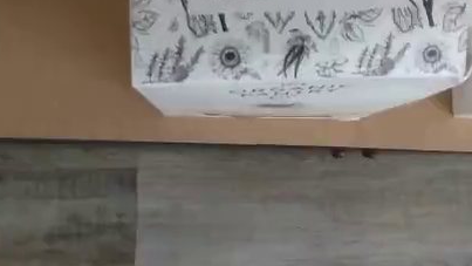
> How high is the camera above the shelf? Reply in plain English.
The camera is at 16.9 inches.
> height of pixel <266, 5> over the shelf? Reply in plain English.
Its height is 7.3 inches.
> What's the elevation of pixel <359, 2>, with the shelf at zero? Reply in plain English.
It's 7.4 inches up.
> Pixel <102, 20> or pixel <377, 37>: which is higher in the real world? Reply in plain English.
It's pixel <377, 37>.
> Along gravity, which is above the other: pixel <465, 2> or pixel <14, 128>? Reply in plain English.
Pixel <465, 2> is higher.
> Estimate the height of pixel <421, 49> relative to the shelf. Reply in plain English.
It's 7.3 inches up.
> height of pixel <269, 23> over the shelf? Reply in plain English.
Its height is 7.3 inches.
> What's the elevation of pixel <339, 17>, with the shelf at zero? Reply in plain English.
It's 7.3 inches up.
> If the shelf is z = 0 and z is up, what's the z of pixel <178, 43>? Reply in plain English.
Its height is 7.2 inches.
